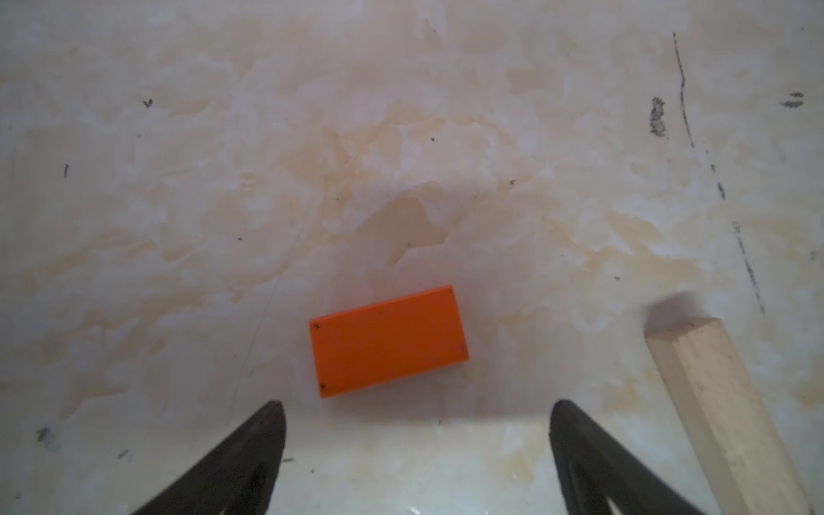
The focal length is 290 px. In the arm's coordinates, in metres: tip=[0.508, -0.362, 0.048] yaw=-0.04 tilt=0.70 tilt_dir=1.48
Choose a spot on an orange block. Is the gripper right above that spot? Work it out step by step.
Orange block: pixel (388, 340)
Going straight down, the gripper lands at: (413, 395)
Gap right in the picture ~ -0.011 m
Gap up in the picture ~ 0.023 m
Picture right, in the arm's axes = (cos(yaw), sin(yaw)) = (cos(-0.04), sin(-0.04)) = (0.999, -0.040)
Picture up, in the arm's axes = (-sin(yaw), cos(yaw)) = (0.040, 0.999)
Move = gap right * picture right + gap up * picture up = -0.011 * (0.999, -0.040) + 0.023 * (0.040, 0.999) = (-0.010, 0.023) m
Goal = tip + move = (0.508, -0.362) + (-0.010, 0.023) = (0.498, -0.339) m
Distance to move = sqrt((-0.010)**2 + 0.023**2) = 0.025 m
Lined up (within 0.02 m)? 0.025 >= 0.02, so no
